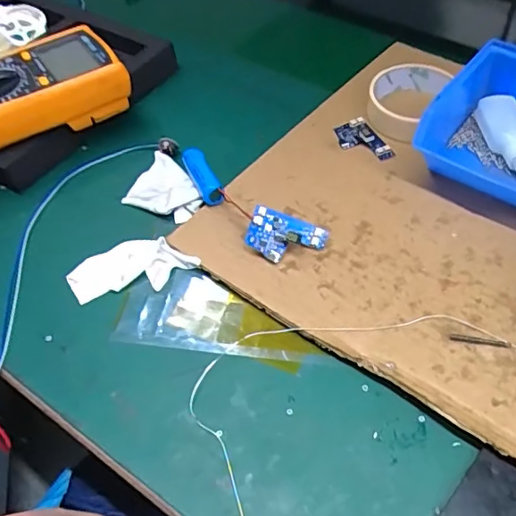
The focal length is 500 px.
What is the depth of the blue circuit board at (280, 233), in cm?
38.2
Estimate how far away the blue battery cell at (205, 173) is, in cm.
43.2
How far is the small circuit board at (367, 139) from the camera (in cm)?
45.8
